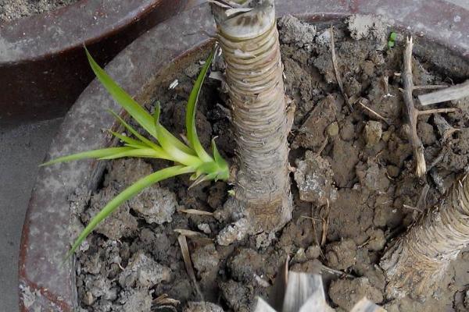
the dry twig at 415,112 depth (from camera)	68.2 centimetres
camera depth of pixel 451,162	68.1 centimetres
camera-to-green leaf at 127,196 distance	57.1 centimetres
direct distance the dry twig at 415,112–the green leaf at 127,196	25.2 centimetres
